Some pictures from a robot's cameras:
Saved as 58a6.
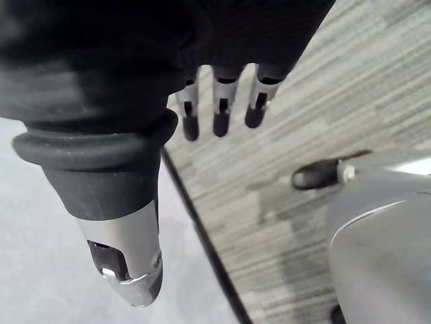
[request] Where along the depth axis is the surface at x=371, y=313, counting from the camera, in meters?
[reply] 0.081 m
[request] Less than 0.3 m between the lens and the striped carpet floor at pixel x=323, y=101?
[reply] no
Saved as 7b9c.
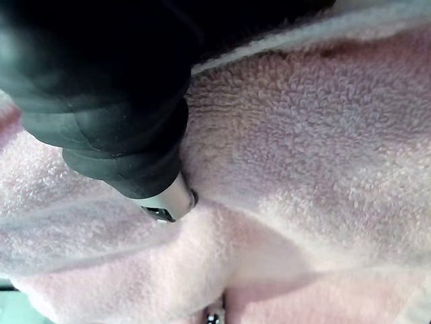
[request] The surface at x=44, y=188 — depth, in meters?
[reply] 0.079 m
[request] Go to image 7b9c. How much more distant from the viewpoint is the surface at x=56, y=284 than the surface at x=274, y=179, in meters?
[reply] 0.046 m
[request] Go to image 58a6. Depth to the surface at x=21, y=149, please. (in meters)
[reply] 0.048 m
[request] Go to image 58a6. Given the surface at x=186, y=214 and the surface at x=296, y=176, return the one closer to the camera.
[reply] the surface at x=296, y=176
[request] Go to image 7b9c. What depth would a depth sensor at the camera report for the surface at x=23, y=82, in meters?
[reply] 0.041 m
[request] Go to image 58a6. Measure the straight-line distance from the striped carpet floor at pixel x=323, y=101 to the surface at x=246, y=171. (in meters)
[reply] 0.268 m
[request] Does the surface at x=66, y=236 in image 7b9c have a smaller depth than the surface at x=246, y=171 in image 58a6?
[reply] yes
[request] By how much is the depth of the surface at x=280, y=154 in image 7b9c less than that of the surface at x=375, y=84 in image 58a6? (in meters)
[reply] 0.394 m
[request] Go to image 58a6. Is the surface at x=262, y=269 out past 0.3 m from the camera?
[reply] yes
